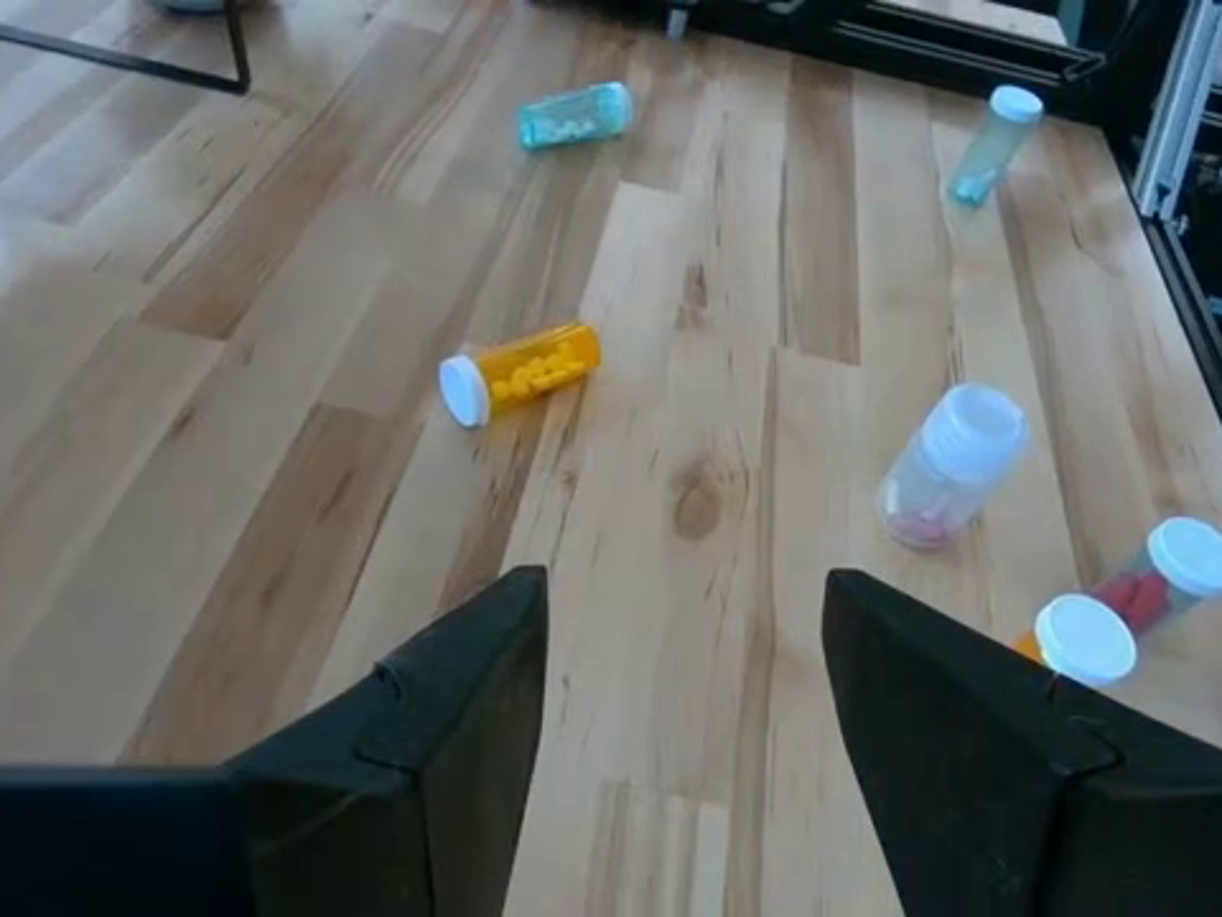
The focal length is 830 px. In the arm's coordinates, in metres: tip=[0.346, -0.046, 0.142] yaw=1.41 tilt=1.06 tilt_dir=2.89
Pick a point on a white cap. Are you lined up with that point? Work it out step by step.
White cap: pixel (1190, 548)
Spot straight below the gripper: (577, 895)
Error right in the image: about 0.188 m
Error up in the image: about 0.093 m
Image right, in the arm's axes = (cos(yaw), sin(yaw)) = (cos(1.41), sin(1.41)) = (0.160, 0.987)
Image up, in the arm's axes = (-sin(yaw), cos(yaw)) = (-0.987, 0.160)
Move = error right * image right + error up * image up = 0.188 * (0.160, 0.987) + 0.093 * (-0.987, 0.160) = (-0.062, 0.200) m
Goal = tip + move = (0.346, -0.046) + (-0.062, 0.200) = (0.284, 0.154) m
Length of the move = sqrt((-0.062)^2 + 0.200^2) = 0.209 m
Lined up (within 0.02 m)? 0.209 >= 0.02, so no
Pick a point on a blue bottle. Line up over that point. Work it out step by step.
Blue bottle: pixel (579, 115)
Spot straight below the gripper: (577, 895)
Error right in the image: about -0.016 m
Error up in the image: about 0.382 m
Image right, in the arm's axes = (cos(yaw), sin(yaw)) = (cos(1.41), sin(1.41)) = (0.160, 0.987)
Image up, in the arm's axes = (-sin(yaw), cos(yaw)) = (-0.987, 0.160)
Move = error right * image right + error up * image up = -0.016 * (0.160, 0.987) + 0.382 * (-0.987, 0.160) = (-0.380, 0.045) m
Goal = tip + move = (0.346, -0.046) + (-0.380, 0.045) = (-0.034, -0.001) m
Length of the move = sqrt((-0.380)^2 + 0.045^2) = 0.383 m
Already lined up (within 0.02 m)? 0.383 >= 0.02, so no
